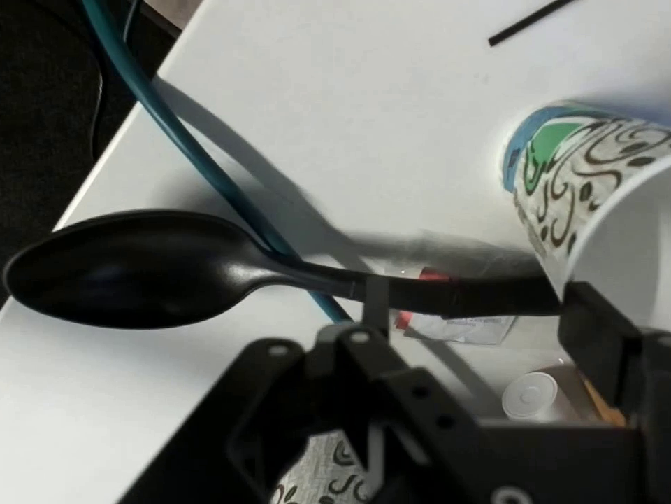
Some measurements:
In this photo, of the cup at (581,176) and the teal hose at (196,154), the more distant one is the teal hose.
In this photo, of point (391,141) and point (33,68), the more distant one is point (33,68).
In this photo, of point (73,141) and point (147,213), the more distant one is point (73,141).
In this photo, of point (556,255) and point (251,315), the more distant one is point (251,315).
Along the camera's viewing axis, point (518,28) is 8.9 in out.
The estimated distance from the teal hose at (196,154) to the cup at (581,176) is 6.3 in.
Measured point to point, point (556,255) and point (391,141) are 4.2 in apart.
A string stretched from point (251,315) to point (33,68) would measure 41.3 in.
